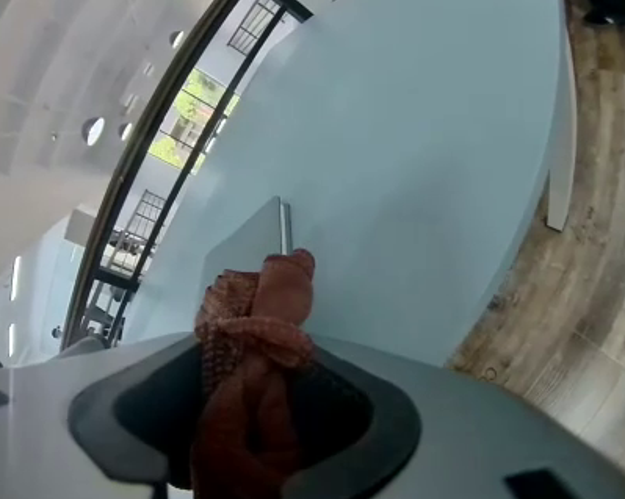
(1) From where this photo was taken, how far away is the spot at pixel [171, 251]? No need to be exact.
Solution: Around 55cm.
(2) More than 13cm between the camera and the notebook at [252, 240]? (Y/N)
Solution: Y
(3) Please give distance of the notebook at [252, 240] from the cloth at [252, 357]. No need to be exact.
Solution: I get 15cm.
